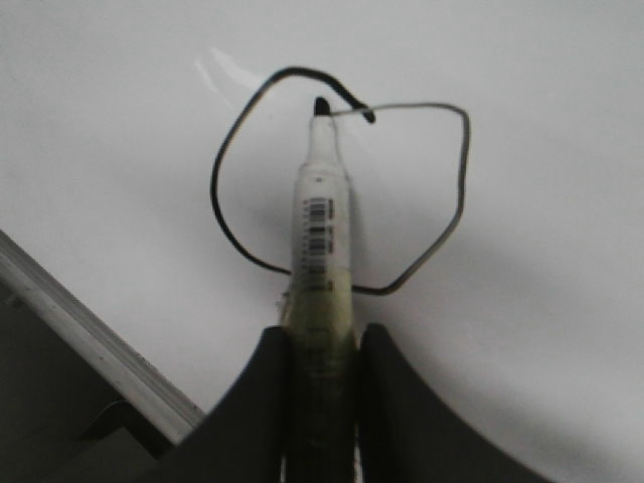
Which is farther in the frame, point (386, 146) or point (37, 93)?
point (37, 93)

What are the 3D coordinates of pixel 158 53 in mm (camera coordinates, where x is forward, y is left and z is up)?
(169, 57, 60)

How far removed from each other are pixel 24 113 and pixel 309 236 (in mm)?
155

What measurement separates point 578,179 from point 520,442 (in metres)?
0.079

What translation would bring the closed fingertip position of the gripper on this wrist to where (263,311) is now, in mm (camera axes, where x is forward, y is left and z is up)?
(59, 23, 3)

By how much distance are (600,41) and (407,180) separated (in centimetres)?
5.7

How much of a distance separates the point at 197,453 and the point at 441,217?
9.5 centimetres

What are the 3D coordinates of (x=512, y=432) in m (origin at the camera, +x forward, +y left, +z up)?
(0.148, -0.056, -0.060)

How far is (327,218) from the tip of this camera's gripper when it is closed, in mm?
35

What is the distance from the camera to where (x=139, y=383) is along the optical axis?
0.207 meters

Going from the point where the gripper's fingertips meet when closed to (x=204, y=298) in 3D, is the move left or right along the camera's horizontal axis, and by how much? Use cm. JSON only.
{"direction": "left", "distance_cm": 4.6}

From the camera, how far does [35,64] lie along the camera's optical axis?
195 mm

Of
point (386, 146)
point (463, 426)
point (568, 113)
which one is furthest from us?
point (386, 146)

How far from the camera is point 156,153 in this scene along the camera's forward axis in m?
0.180

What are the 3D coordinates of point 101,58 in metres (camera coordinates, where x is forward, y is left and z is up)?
(0.180, 0.081, 0.062)

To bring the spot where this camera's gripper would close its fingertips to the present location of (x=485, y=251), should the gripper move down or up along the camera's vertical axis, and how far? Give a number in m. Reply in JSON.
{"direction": "up", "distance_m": 0.026}

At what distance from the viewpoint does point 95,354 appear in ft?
0.699

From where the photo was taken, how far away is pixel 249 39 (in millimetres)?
153

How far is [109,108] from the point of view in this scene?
18.4 cm

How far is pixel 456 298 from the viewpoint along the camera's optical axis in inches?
5.71

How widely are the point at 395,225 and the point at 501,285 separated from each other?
0.034 metres

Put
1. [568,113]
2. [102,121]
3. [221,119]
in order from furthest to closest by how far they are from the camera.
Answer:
[102,121]
[221,119]
[568,113]

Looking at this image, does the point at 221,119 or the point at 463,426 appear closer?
the point at 463,426

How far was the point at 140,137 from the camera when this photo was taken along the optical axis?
0.181m

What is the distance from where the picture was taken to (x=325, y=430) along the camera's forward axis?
0.328 feet

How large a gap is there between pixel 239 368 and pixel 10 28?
0.162m

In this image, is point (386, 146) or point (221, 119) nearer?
point (386, 146)
